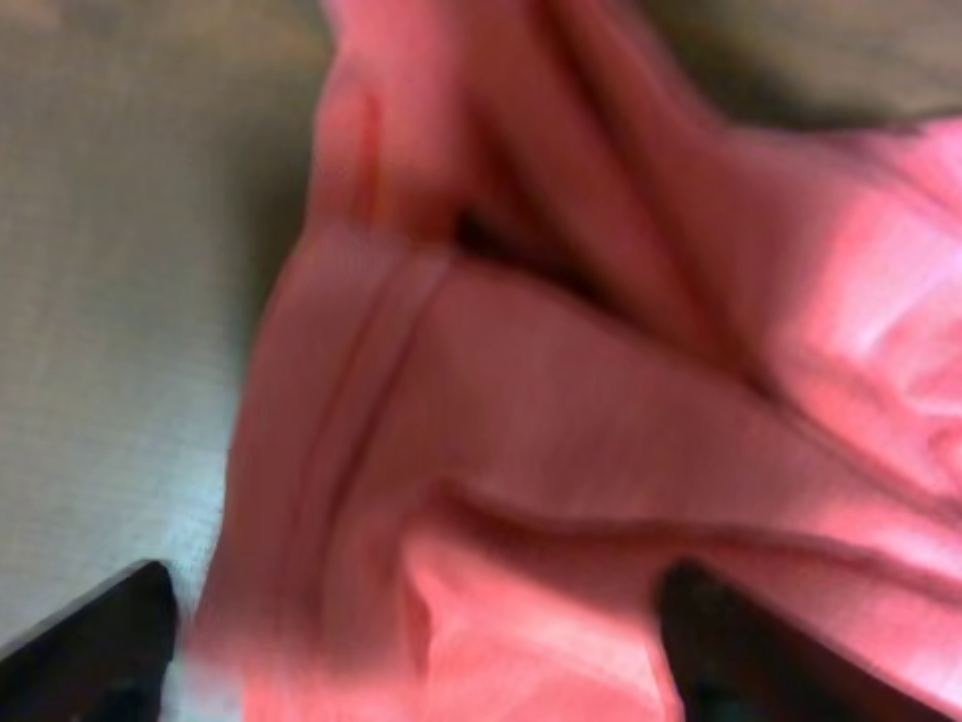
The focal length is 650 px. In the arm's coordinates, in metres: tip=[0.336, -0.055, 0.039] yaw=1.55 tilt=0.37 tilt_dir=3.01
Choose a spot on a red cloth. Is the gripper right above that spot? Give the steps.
Red cloth: pixel (716, 368)
Where the gripper would land: (406, 493)
Gap right in the image: about 0.062 m
Gap up in the image: about 0.030 m
Image right, in the arm's axes = (cos(yaw), sin(yaw)) = (cos(1.55), sin(1.55)) = (0.021, 1.000)
Image up, in the arm's axes = (-sin(yaw), cos(yaw)) = (-1.000, 0.021)
Move = gap right * image right + gap up * image up = 0.062 * (0.021, 1.000) + 0.030 * (-1.000, 0.021) = (-0.029, 0.063) m
Goal = tip + move = (0.336, -0.055) + (-0.029, 0.063) = (0.307, 0.008) m
Length of the move = sqrt((-0.029)^2 + 0.063^2) = 0.069 m
Lined up (within 0.02 m)? 0.069 >= 0.02, so no
